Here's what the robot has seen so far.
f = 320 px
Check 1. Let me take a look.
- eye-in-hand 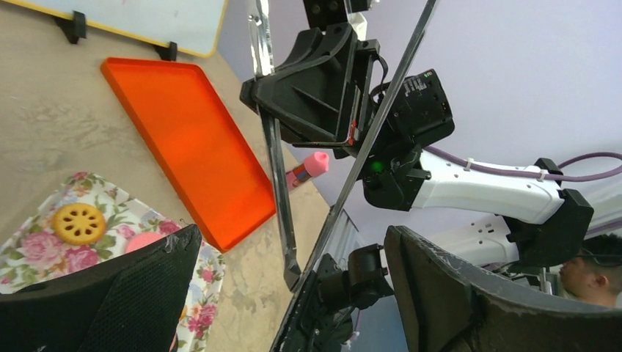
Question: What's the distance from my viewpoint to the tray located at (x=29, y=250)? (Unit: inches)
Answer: approximately 10.9 inches

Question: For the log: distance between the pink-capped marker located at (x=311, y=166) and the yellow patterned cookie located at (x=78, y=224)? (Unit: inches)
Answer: approximately 14.6 inches

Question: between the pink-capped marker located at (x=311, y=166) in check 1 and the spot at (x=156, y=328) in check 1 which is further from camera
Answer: the pink-capped marker located at (x=311, y=166) in check 1

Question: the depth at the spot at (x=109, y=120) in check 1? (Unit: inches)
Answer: approximately 16.0 inches

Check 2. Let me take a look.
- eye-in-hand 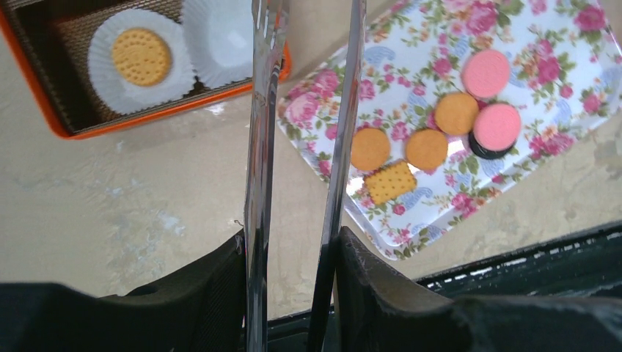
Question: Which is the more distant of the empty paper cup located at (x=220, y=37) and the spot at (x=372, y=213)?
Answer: the spot at (x=372, y=213)

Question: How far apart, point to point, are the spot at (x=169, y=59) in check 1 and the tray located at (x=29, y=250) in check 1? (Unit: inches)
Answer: approximately 14.7 inches

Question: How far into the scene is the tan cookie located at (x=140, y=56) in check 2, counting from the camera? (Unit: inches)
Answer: approximately 10.8 inches

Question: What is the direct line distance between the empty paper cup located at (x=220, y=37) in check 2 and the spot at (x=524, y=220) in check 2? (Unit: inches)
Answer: approximately 14.6 inches

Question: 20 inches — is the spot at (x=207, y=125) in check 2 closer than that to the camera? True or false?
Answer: true

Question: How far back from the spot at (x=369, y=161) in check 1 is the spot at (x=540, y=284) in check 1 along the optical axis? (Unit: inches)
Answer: approximately 4.0 inches

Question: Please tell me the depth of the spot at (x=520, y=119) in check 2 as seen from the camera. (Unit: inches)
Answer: approximately 11.7 inches

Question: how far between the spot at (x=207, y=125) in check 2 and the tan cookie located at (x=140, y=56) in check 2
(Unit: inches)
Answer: approximately 3.2 inches

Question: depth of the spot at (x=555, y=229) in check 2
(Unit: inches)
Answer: approximately 14.0 inches

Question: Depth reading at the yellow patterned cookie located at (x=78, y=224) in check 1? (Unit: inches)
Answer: approximately 12.2 inches

